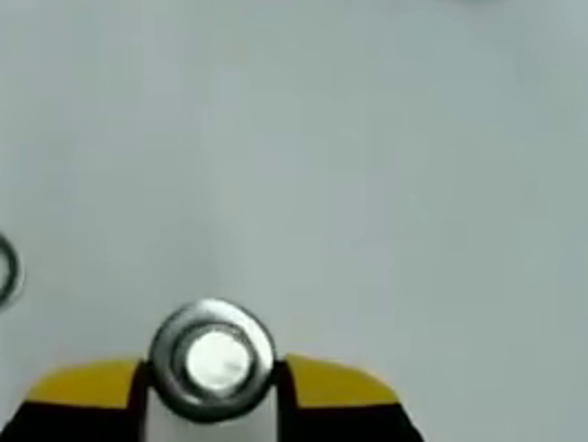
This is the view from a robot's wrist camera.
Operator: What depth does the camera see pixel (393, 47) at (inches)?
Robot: 10.3in from the camera.
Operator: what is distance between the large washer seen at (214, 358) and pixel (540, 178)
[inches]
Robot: Estimated: 8.3in.
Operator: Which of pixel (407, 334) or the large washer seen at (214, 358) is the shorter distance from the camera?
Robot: The large washer seen at (214, 358) is in front.
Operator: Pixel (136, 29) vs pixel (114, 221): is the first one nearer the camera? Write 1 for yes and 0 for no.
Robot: 0
